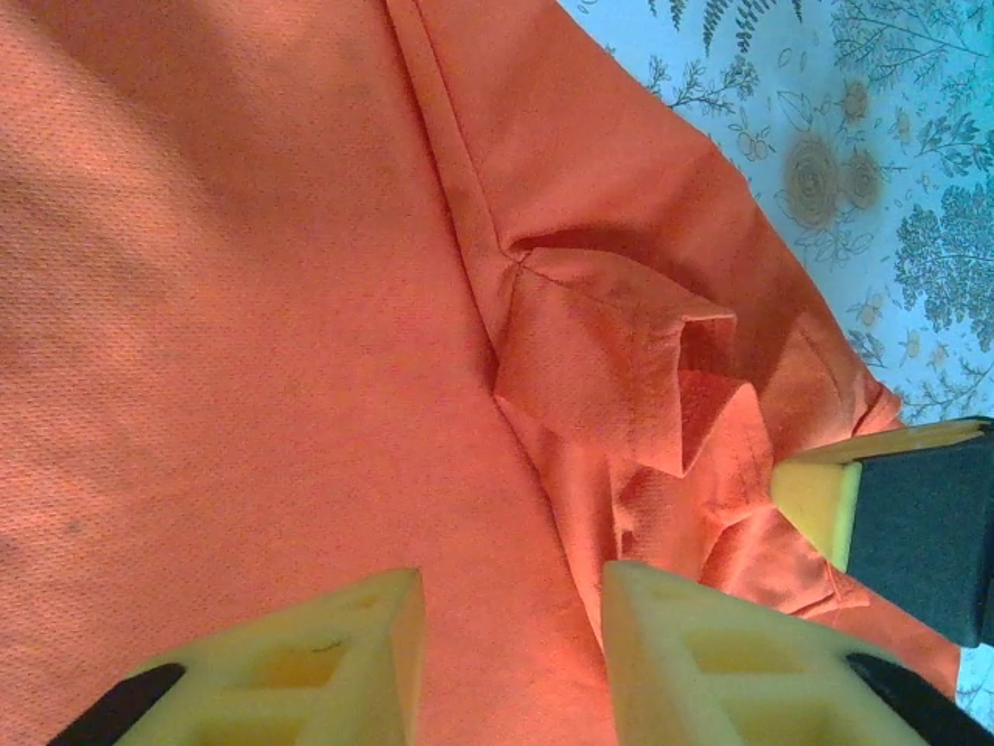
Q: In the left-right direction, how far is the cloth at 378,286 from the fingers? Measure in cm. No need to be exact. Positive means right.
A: -4
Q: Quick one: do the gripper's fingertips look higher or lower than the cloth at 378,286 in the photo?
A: lower
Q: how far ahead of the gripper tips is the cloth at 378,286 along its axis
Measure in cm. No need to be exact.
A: 10
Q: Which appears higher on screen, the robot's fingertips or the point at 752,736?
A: the robot's fingertips
